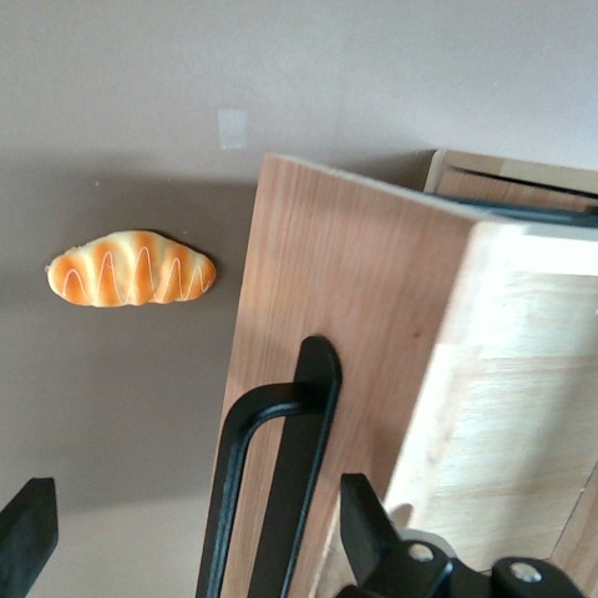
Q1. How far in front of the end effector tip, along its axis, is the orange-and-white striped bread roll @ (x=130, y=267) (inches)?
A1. 8.9 in from the fingertips.

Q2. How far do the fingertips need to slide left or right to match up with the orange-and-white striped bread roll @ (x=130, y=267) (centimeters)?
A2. From here, 6.6 cm to the left.

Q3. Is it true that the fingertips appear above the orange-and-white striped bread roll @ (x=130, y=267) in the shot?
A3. No.

